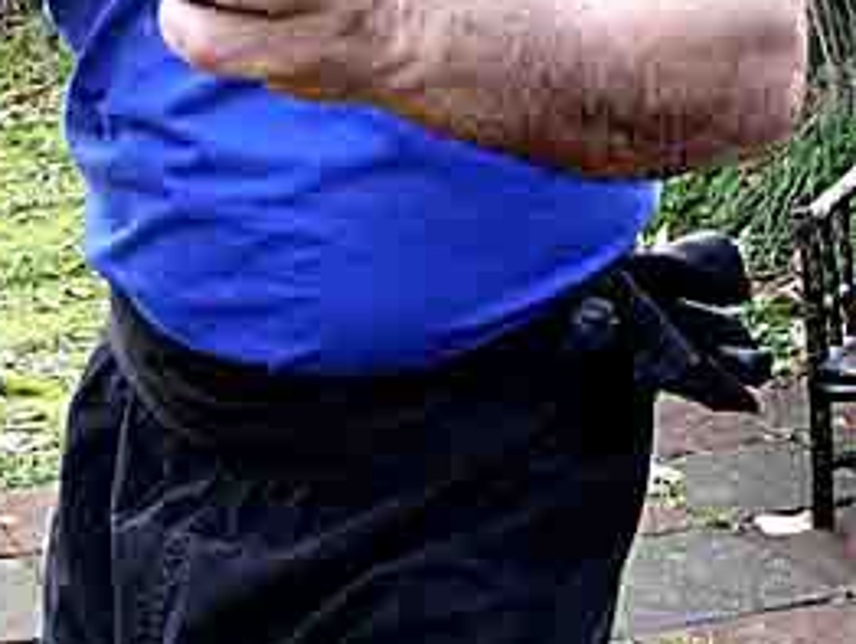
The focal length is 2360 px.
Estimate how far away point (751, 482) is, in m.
5.195
